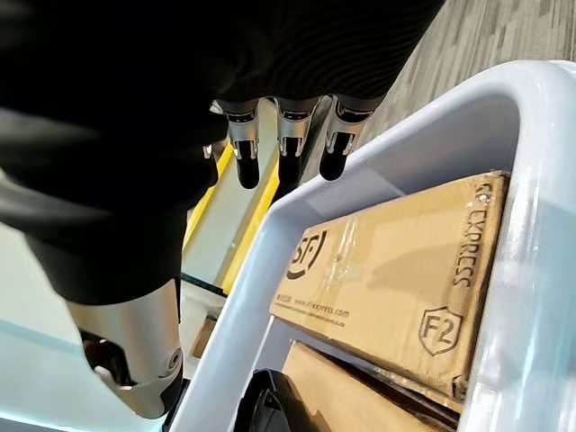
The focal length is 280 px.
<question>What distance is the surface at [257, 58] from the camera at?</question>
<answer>6.2 centimeters</answer>
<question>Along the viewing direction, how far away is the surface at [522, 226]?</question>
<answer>11.7 centimeters</answer>
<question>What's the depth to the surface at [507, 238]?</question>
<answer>12.0 centimeters</answer>
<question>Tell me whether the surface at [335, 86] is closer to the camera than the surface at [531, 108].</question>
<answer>yes</answer>
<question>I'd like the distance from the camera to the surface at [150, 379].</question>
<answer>8.2 centimeters</answer>
